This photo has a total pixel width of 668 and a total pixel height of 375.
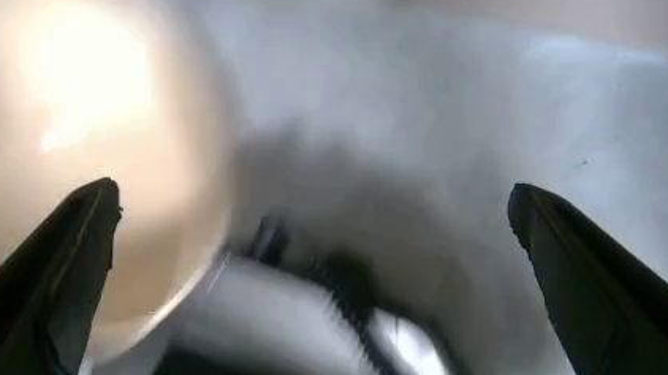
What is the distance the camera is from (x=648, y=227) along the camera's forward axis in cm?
59.0

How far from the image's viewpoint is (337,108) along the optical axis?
0.691 metres

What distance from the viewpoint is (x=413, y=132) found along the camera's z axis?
2.172 ft

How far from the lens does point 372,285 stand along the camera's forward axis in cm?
69.1

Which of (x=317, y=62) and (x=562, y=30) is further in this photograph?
(x=317, y=62)

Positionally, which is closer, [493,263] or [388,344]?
[388,344]

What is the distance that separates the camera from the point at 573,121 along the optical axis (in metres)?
0.607

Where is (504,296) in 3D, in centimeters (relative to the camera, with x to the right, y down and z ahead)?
(20.2, 13.2, 64.3)

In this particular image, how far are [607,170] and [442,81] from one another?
20.5cm

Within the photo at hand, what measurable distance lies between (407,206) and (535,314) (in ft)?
0.641

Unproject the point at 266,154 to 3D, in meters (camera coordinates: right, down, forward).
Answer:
(-0.096, -0.046, 0.729)

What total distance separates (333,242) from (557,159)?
0.946 feet

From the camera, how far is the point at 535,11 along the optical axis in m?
0.494

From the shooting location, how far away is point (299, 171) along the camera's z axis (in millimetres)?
715

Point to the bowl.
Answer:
(76, 100)

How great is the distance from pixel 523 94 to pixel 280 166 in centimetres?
31.5

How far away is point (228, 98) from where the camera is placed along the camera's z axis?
742 millimetres
